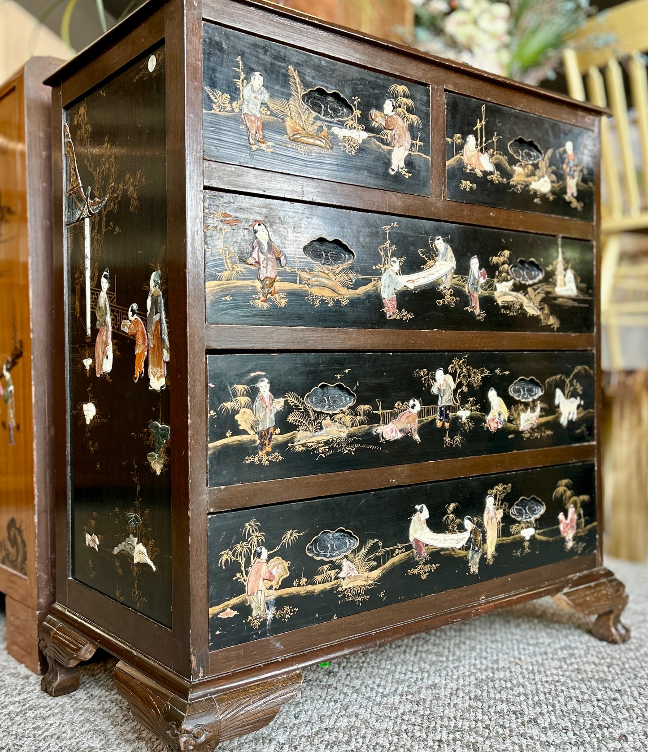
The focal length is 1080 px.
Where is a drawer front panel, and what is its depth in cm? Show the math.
Position in the image: (389, 547)
Edge pixels: (211, 586), (593, 501)
Apparent size = sqrt((593 - 211)**2 + (586 - 501)**2) = 391 px
Actual size ~ 52.8 cm
Distance from the camera = focal length * actual size / apparent size = 1080 * 52.8 / 391 = 145.8 cm
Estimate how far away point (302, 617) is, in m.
1.39
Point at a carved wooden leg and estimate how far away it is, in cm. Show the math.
Position in the image: (62, 656)
Edge pixels: (62, 622), (62, 694)
Apparent size = 694 - 622 = 72 px
Actual size ~ 10.2 cm
Distance from the camera = focal length * actual size / apparent size = 1080 * 10.2 / 72 = 153.0 cm
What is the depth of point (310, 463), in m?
1.39
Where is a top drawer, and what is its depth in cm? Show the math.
Position in the image: (311, 115)
Edge pixels: (203, 80), (428, 154)
Apparent size = sqrt((428 - 203)**2 + (154 - 80)**2) = 237 px
Actual size ~ 30.5 cm
Distance from the camera = focal length * actual size / apparent size = 1080 * 30.5 / 237 = 139.0 cm
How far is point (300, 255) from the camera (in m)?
1.38
